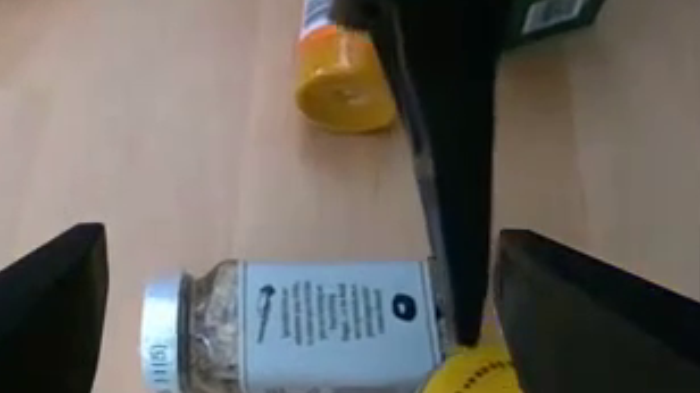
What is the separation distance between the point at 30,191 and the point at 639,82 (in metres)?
0.28

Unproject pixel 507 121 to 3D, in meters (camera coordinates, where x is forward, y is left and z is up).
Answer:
(0.343, -0.068, 0.034)

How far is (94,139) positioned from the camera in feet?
1.07

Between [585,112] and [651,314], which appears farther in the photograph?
[585,112]

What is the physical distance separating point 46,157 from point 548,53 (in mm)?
239

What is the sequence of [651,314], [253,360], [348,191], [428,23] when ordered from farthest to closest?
[348,191] > [253,360] > [428,23] > [651,314]

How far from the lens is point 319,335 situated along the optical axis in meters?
0.25

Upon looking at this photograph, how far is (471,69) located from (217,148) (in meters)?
0.20

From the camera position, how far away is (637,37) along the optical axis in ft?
1.21

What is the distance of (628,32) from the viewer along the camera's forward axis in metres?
0.37

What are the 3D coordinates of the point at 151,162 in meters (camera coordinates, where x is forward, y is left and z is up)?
(0.322, 0.089, 0.015)

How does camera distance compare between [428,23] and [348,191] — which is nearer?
[428,23]

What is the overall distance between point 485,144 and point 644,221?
0.660 ft

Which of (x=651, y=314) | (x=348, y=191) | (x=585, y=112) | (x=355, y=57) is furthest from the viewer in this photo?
(x=585, y=112)

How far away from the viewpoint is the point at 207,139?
1.079 feet

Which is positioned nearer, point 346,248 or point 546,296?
point 546,296

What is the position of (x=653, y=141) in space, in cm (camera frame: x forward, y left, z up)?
(34.2, -12.8, 2.5)

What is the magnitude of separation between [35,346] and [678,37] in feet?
1.18

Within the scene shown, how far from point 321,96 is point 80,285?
0.754ft

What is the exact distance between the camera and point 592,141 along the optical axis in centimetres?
34.0

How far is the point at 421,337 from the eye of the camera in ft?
0.82

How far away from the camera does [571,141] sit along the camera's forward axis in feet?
1.11

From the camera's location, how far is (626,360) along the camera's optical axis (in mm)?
83
